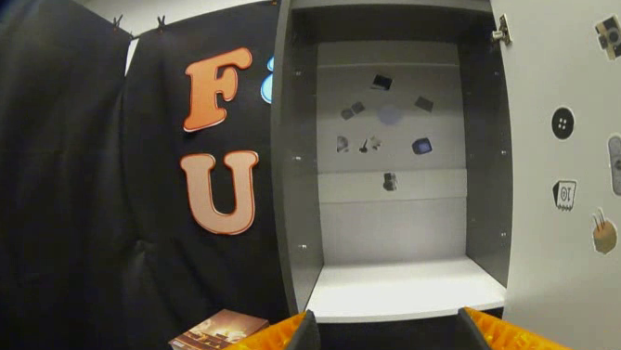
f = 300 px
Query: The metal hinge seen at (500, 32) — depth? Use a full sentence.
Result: Seen from the camera, the metal hinge seen at (500, 32) lies at a depth of 0.37 m.
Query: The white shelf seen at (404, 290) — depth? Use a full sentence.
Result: Seen from the camera, the white shelf seen at (404, 290) lies at a depth of 0.48 m.
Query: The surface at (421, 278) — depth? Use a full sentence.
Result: Seen from the camera, the surface at (421, 278) lies at a depth of 0.53 m.
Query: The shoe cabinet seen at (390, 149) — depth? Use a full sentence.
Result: Seen from the camera, the shoe cabinet seen at (390, 149) lies at a depth of 0.68 m.
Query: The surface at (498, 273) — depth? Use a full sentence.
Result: Seen from the camera, the surface at (498, 273) lies at a depth of 0.46 m.
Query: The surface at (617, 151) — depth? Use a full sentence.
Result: Seen from the camera, the surface at (617, 151) lies at a depth of 0.17 m.
